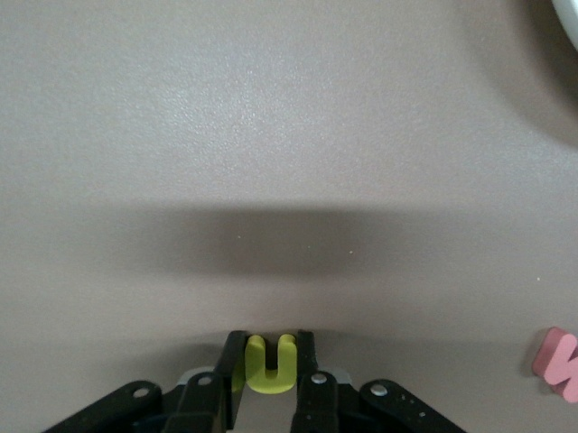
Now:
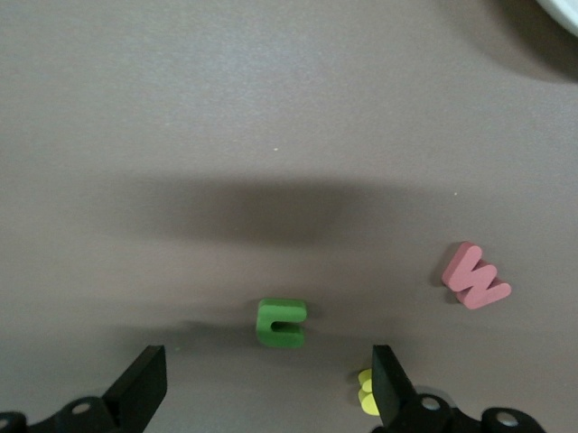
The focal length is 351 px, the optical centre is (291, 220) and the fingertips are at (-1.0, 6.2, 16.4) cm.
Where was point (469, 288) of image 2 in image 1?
[566, 380]
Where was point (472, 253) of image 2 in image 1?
[567, 343]
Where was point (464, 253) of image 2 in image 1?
[558, 342]
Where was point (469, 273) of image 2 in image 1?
[565, 364]
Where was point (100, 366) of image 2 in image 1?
out of view
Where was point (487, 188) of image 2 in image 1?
[572, 269]
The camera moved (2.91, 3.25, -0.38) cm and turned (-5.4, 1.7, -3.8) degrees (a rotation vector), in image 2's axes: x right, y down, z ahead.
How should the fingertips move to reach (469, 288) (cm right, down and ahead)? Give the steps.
Match in image 1: (566, 380)
Lens distortion: small
With the camera's turn undone = (566, 380) rotated by (5.4, -1.7, 3.8) degrees = (530, 355)
Disparity in y = 355 - 288 = 67 px
Pixels from centre = 355 - 220 = 135 px
Depth = (focal length × move down - pixels from centre × move ahead) / disparity = (351 × 3.25 - 135 × (-0.38)) / 67 = (1140.75 - (-51.3)) / 67 = 1192.05 / 67 = 17.8 cm
Right of the camera = (x - centre x) × depth / focal length = (469 - 291) × 17.8 / 351 = 9.0 cm
Down from the camera = (y - centre y) × depth / focal length = (288 - 220) × 17.8 / 351 = 3.4 cm
Offset = (right, down, depth) - fingertips = (9.0, 3.4, 17.8) - (-1.0, 6.2, 16.4) = (10.0, -2.8, 1.4) cm
Between the fingers? no
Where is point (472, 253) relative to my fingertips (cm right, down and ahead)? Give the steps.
Match in image 1: (567, 343)
Lens distortion: small
With the camera's turn undone = (567, 343) rotated by (5.4, -1.7, 3.8) degrees = (536, 321)
Disparity in y = 321 - 253 = 68 px
Pixels from centre = 321 - 220 = 101 px
Depth = (focal length × move down - pixels from centre × move ahead) / disparity = (351 × 3.25 - 101 × (-0.38)) / 68 = (1140.75 - (-38.38)) / 68 = 1179.13 / 68 = 17.3 cm
Right of the camera = (x - centre x) × depth / focal length = (472 - 291) × 17.3 / 351 = 8.9 cm
Down from the camera = (y - centre y) × depth / focal length = (253 - 220) × 17.3 / 351 = 1.6 cm
Offset = (right, down, depth) - fingertips = (8.9, 1.6, 17.3) - (-1.0, 6.2, 16.4) = (9.9, -4.6, 0.9) cm
Between the fingers? no
